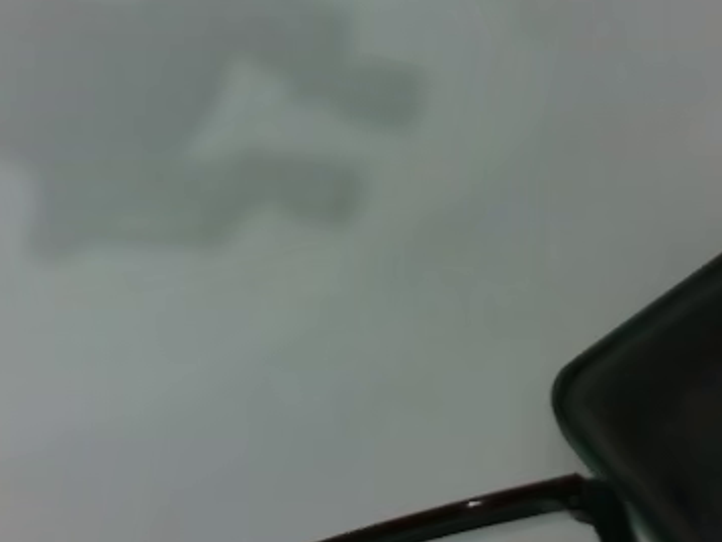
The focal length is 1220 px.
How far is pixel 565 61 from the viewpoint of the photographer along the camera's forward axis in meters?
0.262

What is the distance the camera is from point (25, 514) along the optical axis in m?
0.258

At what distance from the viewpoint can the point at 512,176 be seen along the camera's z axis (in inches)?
10.01

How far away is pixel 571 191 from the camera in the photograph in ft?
0.817

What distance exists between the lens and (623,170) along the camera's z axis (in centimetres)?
24.7

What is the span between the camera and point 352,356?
248 millimetres

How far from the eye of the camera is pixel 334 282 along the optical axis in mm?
257

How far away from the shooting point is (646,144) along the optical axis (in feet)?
0.815

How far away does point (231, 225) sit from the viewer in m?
0.271
